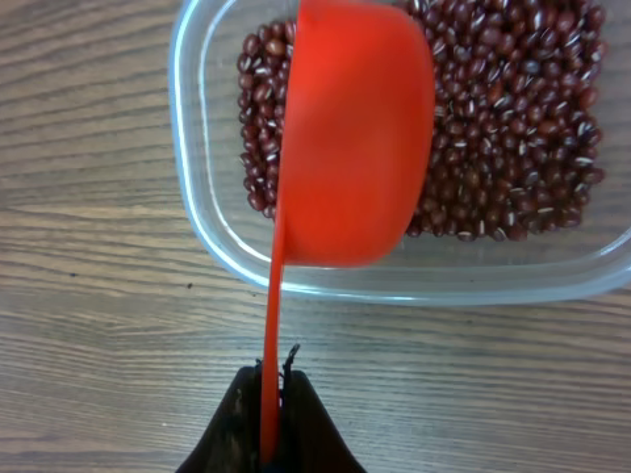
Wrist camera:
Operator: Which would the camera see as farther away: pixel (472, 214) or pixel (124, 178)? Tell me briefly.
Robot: Pixel (124, 178), it's more distant.
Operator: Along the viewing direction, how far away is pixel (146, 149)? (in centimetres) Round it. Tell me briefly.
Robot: I'd estimate 22 centimeters.
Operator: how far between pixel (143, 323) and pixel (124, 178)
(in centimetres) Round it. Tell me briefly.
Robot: Best guess: 9 centimeters.
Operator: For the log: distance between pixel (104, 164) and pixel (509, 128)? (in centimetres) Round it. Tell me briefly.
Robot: I'd say 20 centimeters.
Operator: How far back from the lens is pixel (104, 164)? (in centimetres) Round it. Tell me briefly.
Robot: Roughly 23 centimeters from the viewpoint.
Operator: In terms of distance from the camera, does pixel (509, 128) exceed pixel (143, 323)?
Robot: No
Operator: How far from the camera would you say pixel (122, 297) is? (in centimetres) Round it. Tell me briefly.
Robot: About 25 centimeters from the camera.
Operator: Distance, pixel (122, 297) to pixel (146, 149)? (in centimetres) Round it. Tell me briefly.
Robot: About 9 centimeters apart.
